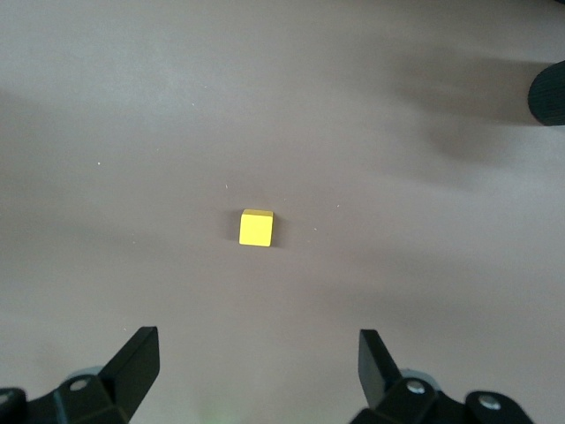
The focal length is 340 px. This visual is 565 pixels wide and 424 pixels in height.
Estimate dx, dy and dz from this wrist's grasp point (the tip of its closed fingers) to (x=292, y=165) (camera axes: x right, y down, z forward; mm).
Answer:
(24, -140, 409)

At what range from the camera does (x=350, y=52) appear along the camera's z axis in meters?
0.537

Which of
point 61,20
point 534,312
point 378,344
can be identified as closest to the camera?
point 378,344

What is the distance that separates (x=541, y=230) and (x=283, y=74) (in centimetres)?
51.1

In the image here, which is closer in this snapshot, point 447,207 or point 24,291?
point 447,207

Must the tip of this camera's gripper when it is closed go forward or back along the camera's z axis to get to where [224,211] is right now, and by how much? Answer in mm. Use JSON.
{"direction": "forward", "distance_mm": 426}

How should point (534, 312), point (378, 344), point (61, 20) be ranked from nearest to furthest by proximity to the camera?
point (378, 344)
point (61, 20)
point (534, 312)

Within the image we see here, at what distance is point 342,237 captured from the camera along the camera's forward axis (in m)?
0.594

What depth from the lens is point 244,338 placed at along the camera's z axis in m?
0.636

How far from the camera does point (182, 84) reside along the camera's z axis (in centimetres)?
55.2

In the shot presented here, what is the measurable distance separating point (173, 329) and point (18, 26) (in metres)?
0.565

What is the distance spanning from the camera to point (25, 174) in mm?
585

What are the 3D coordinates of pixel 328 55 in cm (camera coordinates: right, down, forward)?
(7.0, -25.0, 53.8)

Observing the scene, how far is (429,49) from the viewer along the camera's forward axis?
533mm

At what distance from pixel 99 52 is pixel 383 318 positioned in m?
0.662

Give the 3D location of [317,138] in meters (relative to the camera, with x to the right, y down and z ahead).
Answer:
(0.054, -0.124, 0.563)

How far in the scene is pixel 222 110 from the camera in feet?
1.831

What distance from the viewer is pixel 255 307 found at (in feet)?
2.045

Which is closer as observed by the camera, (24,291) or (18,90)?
(18,90)

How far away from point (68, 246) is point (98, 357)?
22.3 cm

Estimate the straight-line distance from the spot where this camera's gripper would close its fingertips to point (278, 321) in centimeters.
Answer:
48.4

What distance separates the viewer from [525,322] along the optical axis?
61.6 centimetres

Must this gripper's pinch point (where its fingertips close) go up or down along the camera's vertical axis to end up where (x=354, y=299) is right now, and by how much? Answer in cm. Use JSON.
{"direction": "down", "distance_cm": 9.4}

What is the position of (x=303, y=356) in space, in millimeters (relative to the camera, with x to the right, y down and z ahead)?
(35, 268, 639)

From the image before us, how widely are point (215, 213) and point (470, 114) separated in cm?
45.1

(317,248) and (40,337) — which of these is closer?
(317,248)

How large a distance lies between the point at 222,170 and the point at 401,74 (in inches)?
12.93
